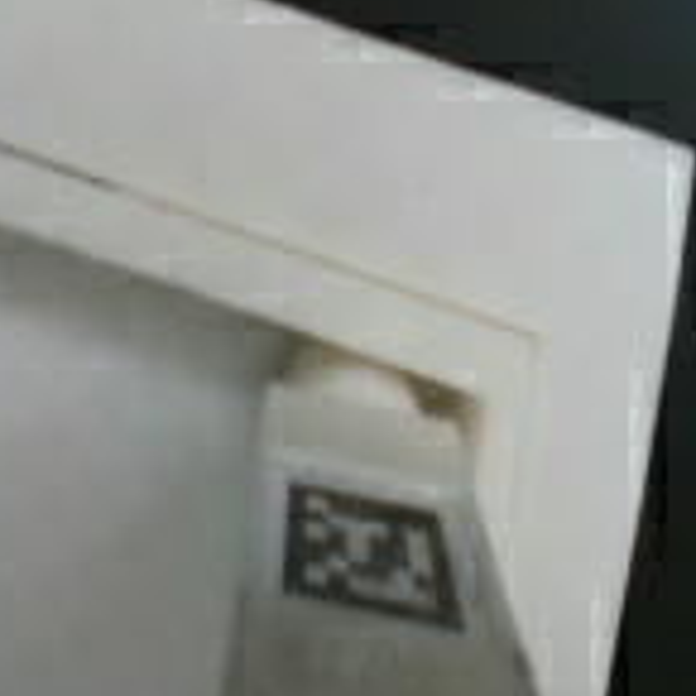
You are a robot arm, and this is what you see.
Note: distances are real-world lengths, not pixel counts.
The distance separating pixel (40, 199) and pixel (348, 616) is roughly 7 cm.
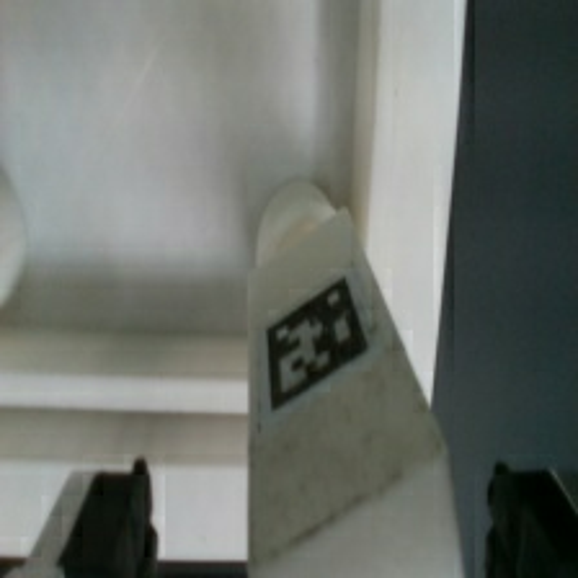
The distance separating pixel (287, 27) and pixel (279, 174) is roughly 3 cm.
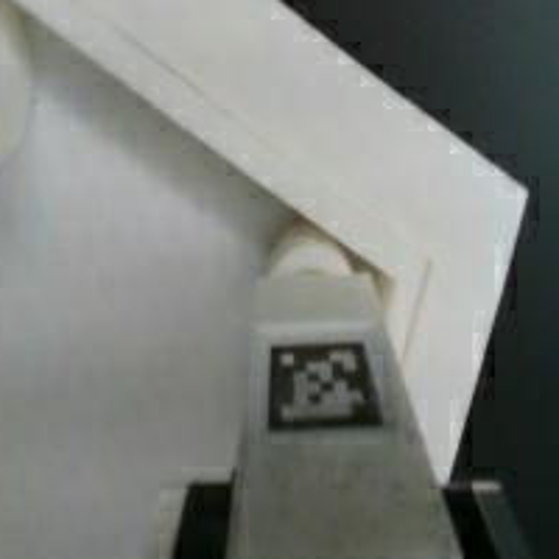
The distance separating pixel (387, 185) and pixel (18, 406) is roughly 14 cm.
